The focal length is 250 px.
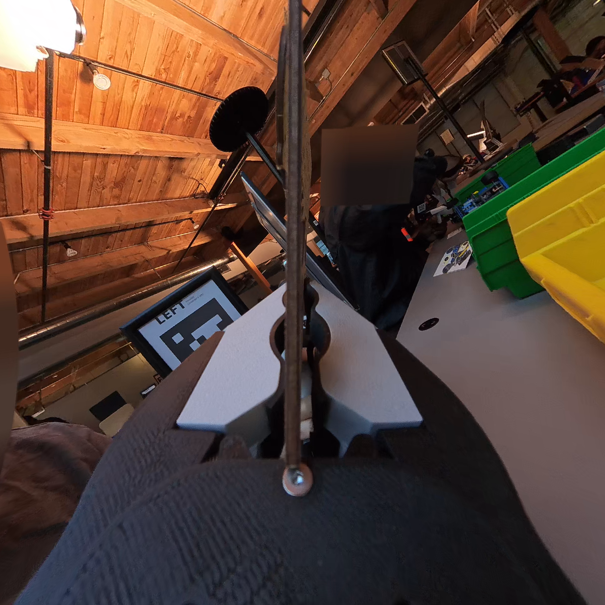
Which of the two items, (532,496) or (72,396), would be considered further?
(72,396)

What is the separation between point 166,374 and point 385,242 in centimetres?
68.7

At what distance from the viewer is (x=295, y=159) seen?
0.198ft

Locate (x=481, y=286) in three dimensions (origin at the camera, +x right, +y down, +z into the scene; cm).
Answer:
(29.3, -2.6, 41.7)

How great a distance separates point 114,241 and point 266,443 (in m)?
5.30

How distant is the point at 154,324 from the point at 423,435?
638 millimetres

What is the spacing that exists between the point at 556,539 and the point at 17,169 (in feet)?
12.95

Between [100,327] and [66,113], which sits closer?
[66,113]

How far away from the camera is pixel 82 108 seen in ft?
7.68

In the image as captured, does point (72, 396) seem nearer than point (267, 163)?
No

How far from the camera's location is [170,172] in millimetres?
3784

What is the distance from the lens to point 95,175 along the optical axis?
303.0 centimetres

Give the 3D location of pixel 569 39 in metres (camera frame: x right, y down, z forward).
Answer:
(4.464, -4.406, 4.248)

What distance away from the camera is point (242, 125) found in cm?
150.6

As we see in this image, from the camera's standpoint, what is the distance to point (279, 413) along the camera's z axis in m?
0.07

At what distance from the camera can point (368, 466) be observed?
5.2 centimetres

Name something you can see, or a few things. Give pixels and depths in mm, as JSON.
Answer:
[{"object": "green bin", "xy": [491, 249], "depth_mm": 304}, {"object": "table", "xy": [491, 376], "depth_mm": 233}, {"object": "wooden sheet", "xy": [293, 196], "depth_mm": 61}]

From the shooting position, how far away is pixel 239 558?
41 millimetres
